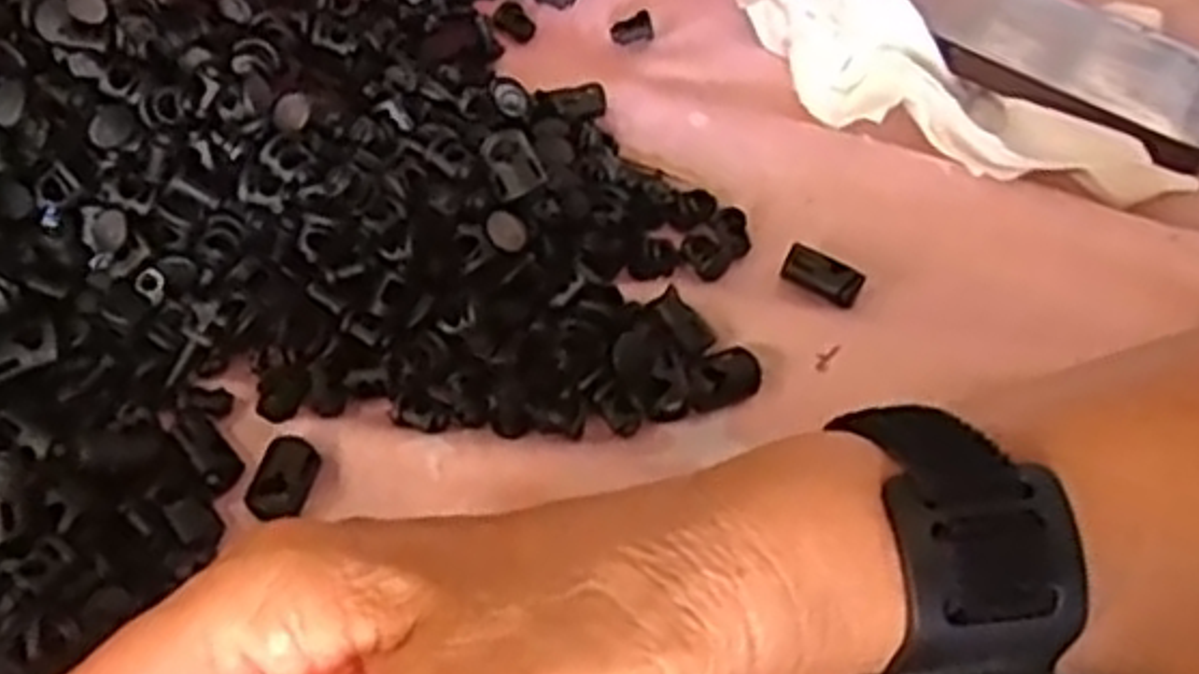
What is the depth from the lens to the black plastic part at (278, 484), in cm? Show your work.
Opposite edges: (304, 438), (262, 522)
Actual size parallel to the image plane ≈ 2.3 cm
Apparent size = √((304 − 262)² + (522 − 438)²) = 94 px
Focal length ≈ 1200 px
Depth = focal length × actual size / apparent size = 1200 × 2.3 / 94 = 29.4 cm
